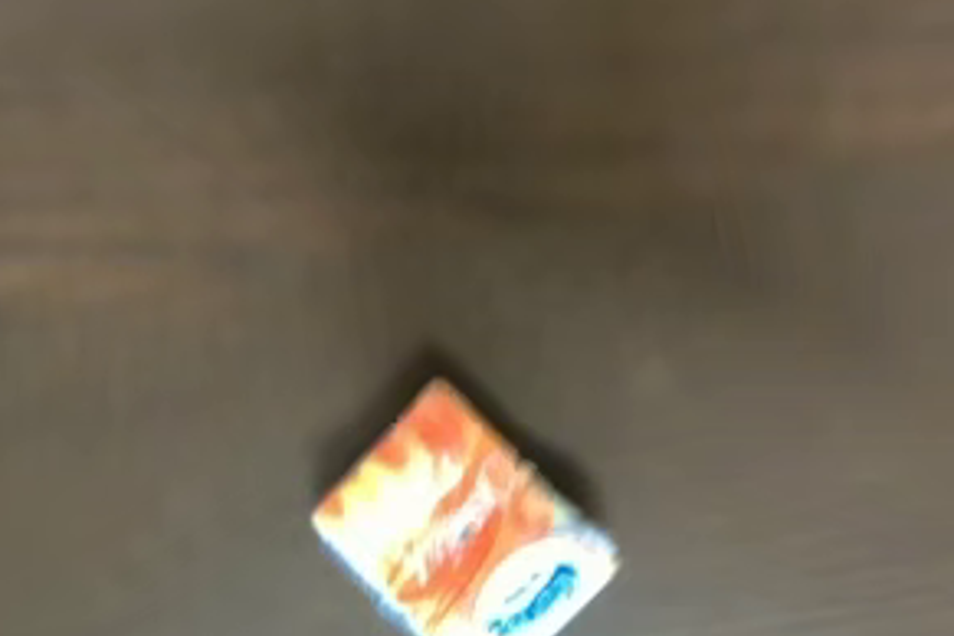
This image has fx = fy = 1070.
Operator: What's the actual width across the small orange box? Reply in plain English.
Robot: My estimate is 7.1 cm.
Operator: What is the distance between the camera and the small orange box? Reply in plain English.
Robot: It's roughly 28.9 cm from the lens.
